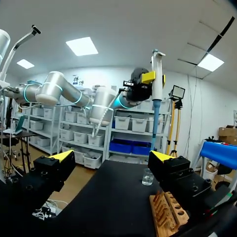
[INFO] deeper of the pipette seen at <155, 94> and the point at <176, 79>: The point at <176, 79>.
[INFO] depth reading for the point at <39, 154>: 6.5 ft.
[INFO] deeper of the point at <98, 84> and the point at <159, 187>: The point at <98, 84>.
